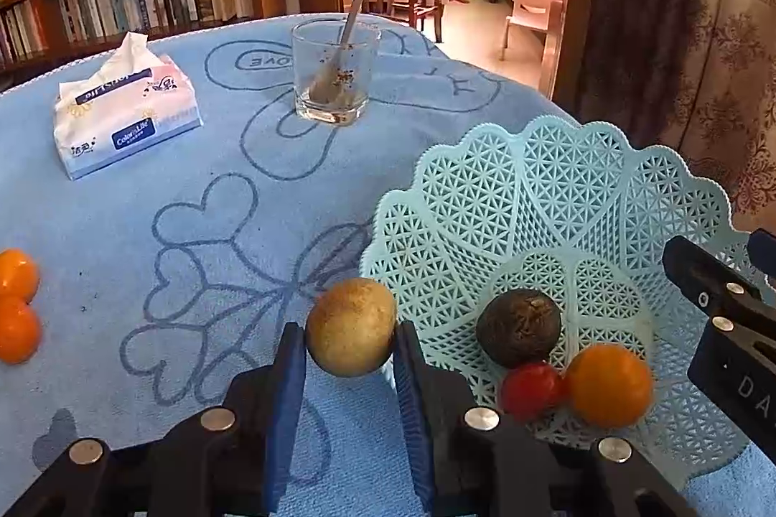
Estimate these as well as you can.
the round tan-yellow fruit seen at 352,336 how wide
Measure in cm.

2.4 centimeters

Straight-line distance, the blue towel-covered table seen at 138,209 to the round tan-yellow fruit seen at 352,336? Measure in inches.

9.1 inches

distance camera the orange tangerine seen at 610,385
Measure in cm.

15.3 centimeters

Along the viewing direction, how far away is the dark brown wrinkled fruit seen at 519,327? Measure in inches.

7.4 inches

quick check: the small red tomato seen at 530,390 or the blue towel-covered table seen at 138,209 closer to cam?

The small red tomato

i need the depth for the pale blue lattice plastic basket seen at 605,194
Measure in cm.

23.9 centimeters

